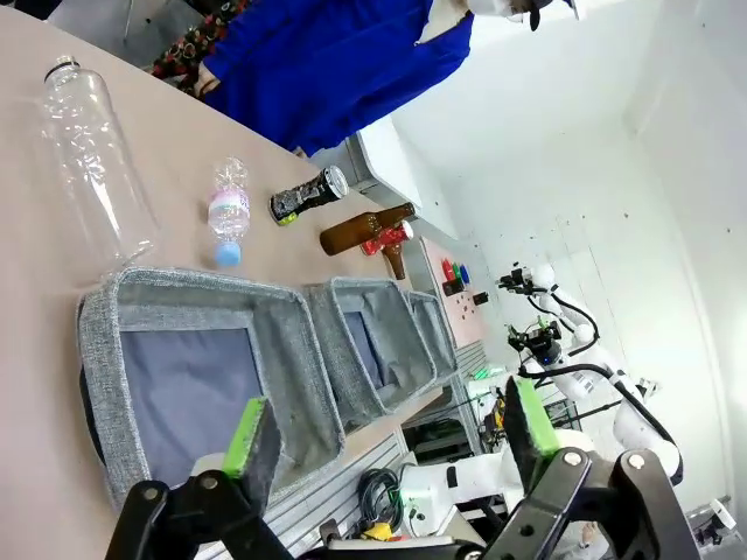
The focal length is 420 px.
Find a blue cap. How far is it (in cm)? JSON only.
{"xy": [229, 250], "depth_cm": 49.3}
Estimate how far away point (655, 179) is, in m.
3.101
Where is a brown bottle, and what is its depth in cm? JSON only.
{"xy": [362, 228], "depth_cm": 78.8}
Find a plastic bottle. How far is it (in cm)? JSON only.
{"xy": [229, 204], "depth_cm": 51.0}
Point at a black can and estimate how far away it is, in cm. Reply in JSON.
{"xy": [328, 187], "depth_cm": 64.1}
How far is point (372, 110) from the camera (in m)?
1.007
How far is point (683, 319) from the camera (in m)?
2.896
